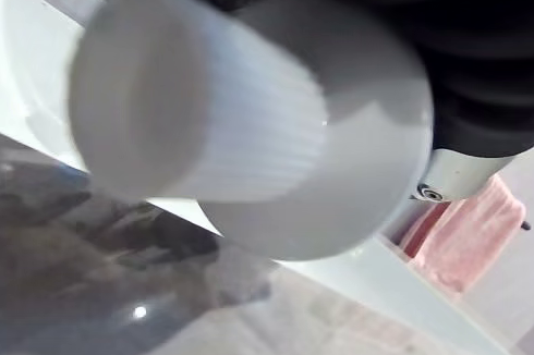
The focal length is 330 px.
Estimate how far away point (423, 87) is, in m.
0.07
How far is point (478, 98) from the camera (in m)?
0.07
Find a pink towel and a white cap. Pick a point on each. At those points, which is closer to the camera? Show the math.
Pink towel: pixel (458, 239), depth ≈ 73.4 cm
White cap: pixel (192, 108), depth ≈ 6.5 cm
Comparison: 6.5 < 73.4
Answer: white cap
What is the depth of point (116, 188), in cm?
7.2
